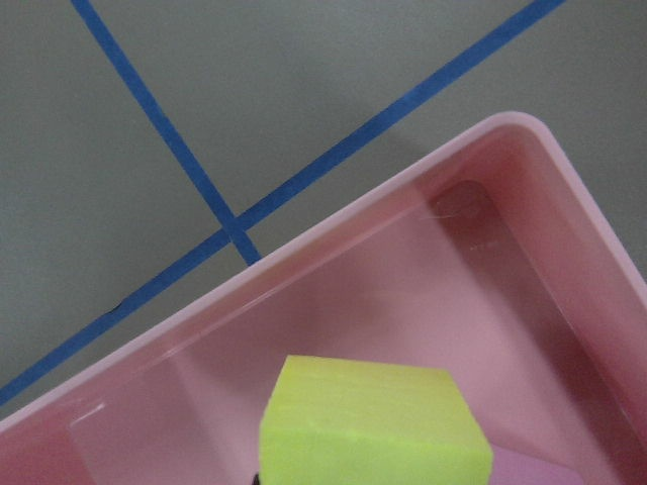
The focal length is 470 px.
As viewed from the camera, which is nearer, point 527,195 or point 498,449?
point 527,195

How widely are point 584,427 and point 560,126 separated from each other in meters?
0.158

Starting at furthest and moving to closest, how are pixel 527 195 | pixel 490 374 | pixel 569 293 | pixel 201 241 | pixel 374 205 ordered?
pixel 201 241
pixel 490 374
pixel 569 293
pixel 527 195
pixel 374 205

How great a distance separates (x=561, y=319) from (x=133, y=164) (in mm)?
262

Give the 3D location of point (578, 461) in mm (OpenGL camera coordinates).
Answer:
(134, -116, -245)

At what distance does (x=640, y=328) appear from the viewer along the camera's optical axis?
0.523 ft

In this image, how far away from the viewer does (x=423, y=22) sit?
0.252m

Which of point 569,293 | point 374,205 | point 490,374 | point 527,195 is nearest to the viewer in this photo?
point 374,205

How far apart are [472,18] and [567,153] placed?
0.285ft

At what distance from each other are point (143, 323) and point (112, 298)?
0.026m

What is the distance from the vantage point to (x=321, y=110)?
0.870 ft

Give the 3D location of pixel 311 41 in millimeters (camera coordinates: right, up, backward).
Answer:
(-7, 113, -264)

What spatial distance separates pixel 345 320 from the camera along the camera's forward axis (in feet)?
0.872

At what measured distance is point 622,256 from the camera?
145mm

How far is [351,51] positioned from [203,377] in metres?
0.211

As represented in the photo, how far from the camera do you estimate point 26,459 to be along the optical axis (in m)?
0.277

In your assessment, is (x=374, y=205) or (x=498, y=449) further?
(x=498, y=449)

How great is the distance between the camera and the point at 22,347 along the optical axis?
1.026 ft

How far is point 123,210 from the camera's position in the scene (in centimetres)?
29.3

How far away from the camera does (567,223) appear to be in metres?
0.171

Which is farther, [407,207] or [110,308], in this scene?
[110,308]

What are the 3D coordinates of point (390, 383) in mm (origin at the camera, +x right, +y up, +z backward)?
(21, -45, -145)

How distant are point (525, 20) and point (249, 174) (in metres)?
0.170
